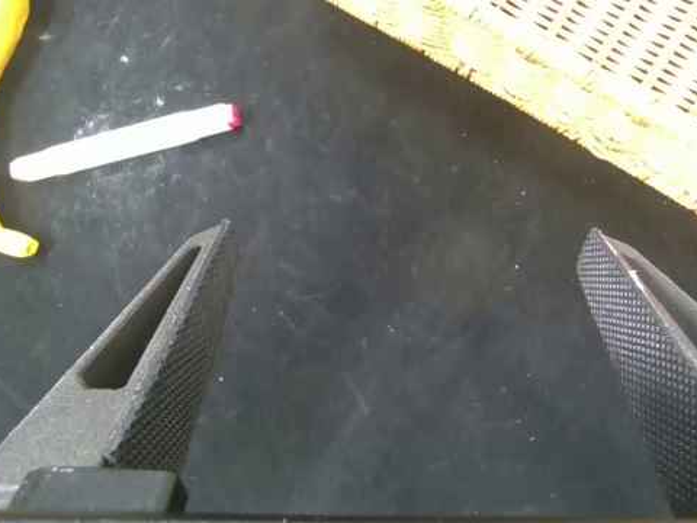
- Give the depth of the spot at column 452, row 164 relative to the camera.
- Close to 261 mm.
- Please estimate how far the spot at column 244, row 243 lies from the spot at column 452, row 164.
- I get 129 mm.
- How far away from the viewer does the spot at column 244, row 243 sit?
- It's 286 mm away.
- which of the spot at column 434, row 67 and the spot at column 664, row 305 does the camera see from farther away
- The farther one is the spot at column 434, row 67.
- Compute the depth of the spot at column 246, row 323 in camera coordinates.
- Estimated at 282 mm.
- the camera and the spot at column 674, row 395 more than 110 mm apart?
- no
- Could you estimate how far the spot at column 263, row 53 is from the camera?
- 290 mm, roughly.
